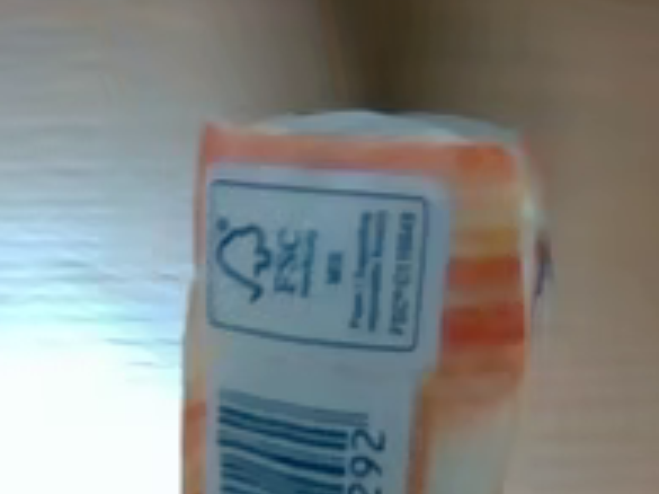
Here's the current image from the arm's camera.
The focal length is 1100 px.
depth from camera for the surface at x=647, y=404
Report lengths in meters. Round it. 0.20 m, roughly.
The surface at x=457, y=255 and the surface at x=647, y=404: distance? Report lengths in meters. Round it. Around 0.14 m, point to point.
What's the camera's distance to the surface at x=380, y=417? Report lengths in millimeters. 74 mm from the camera.
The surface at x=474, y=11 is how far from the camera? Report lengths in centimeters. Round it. I'd say 18 cm.
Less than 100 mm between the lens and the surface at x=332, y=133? Yes
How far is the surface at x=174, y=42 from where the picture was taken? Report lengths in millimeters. Around 173 mm.
